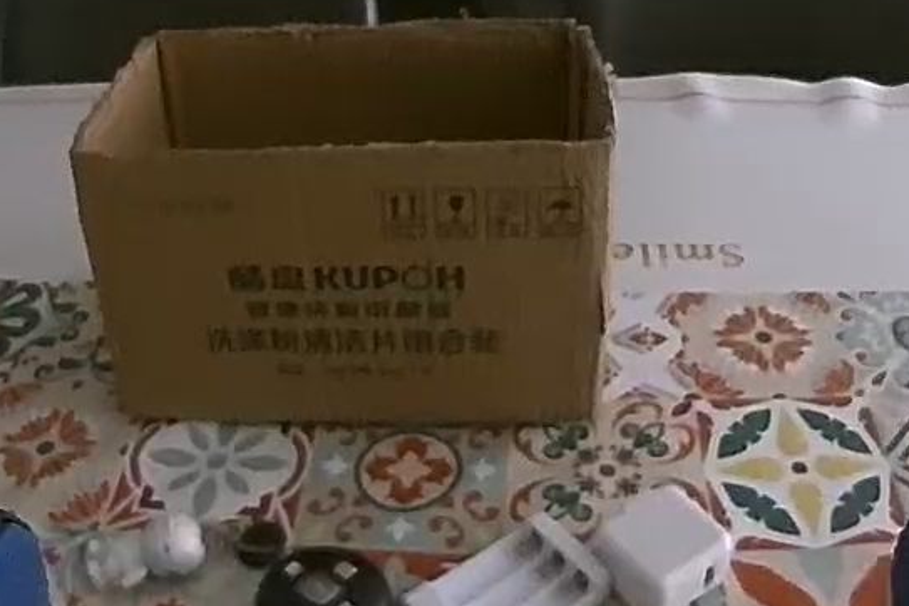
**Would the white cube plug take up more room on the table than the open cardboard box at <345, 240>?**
no

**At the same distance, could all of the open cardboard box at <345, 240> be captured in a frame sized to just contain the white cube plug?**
no

